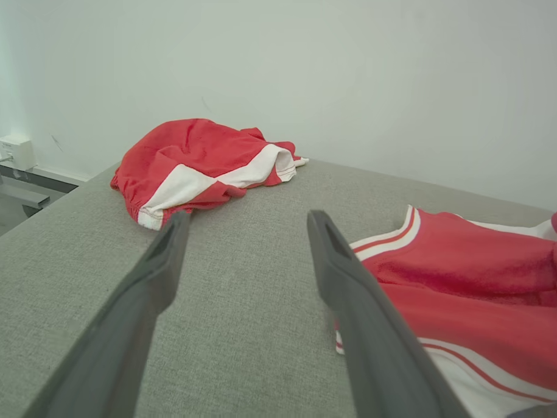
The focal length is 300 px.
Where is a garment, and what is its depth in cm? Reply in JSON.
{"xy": [232, 167], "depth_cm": 37.3}
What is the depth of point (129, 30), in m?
0.656
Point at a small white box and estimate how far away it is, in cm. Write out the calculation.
Pixel: (16, 148)
Edges: (12, 135), (21, 170)
Apparent span = √((21 - 12)² + (170 - 135)²) = 36 px
Real span ≈ 10.5 cm
Depth = focal length × real span / apparent span = 300 × 10.5 / 36 = 87.5 cm
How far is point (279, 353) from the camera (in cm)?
20.7
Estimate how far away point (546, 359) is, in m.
0.158
